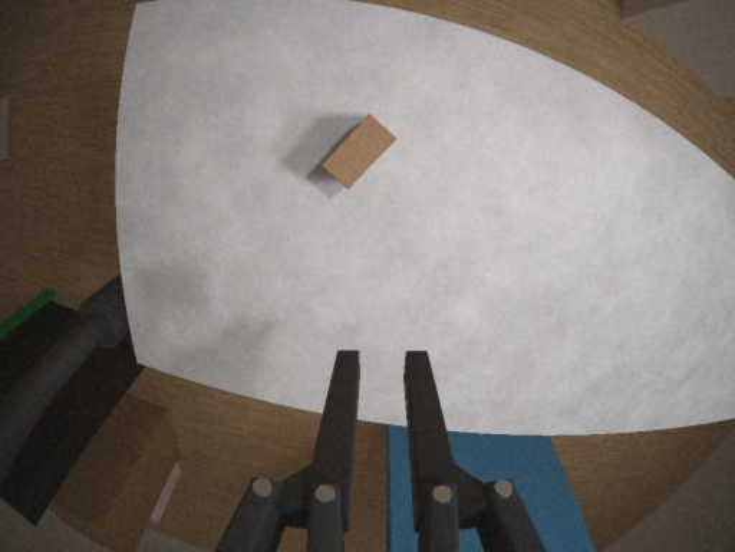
In three-dimensional space, how far apart are the box at (359, 151) and the point at (259, 181), in millimetres? Roughly 128 mm in a straight line.
Could you estimate how far the point at (75, 443) is from the camera, in millimetres? 865 mm from the camera.
Which would the camera see as farther away: the point at (131, 401) or the box at (359, 151)? The point at (131, 401) is further.
